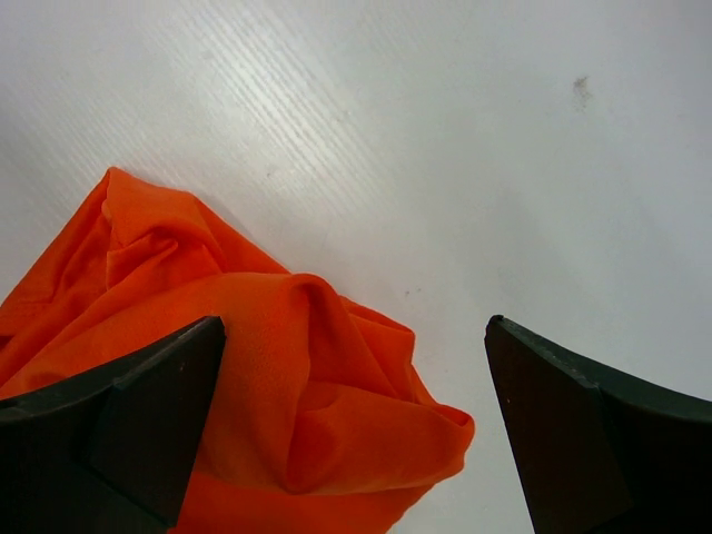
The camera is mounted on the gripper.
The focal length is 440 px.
[INFO] fingertip distance (the cloth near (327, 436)) (inches): 1.6
